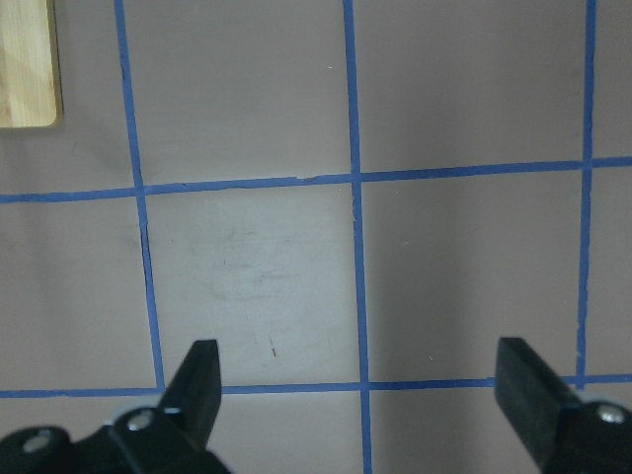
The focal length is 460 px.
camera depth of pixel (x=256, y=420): 54 centimetres
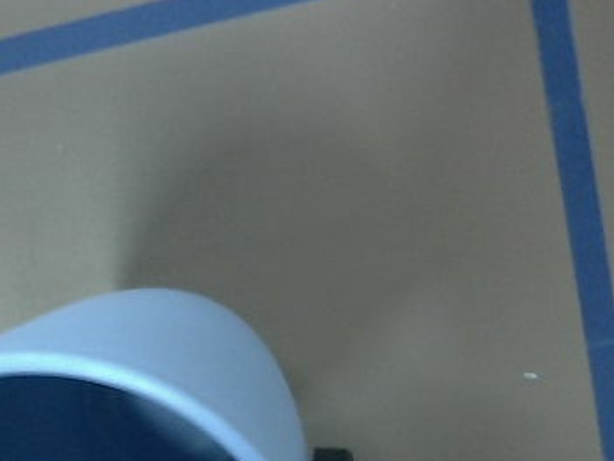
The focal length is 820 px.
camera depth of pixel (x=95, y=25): 24 centimetres
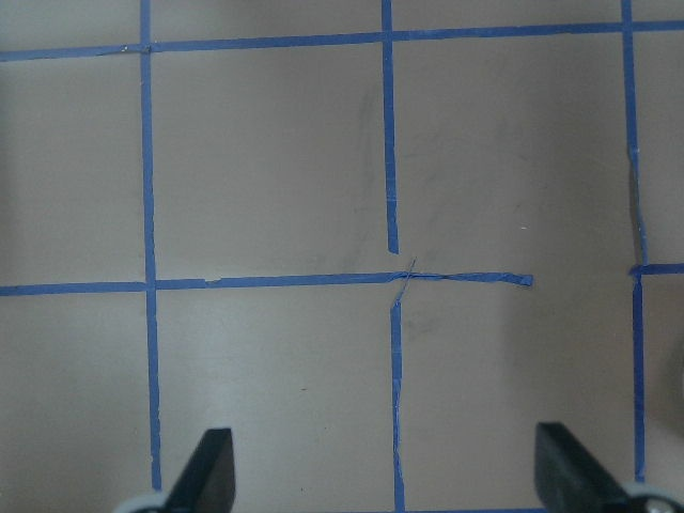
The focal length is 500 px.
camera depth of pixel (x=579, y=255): 49 centimetres
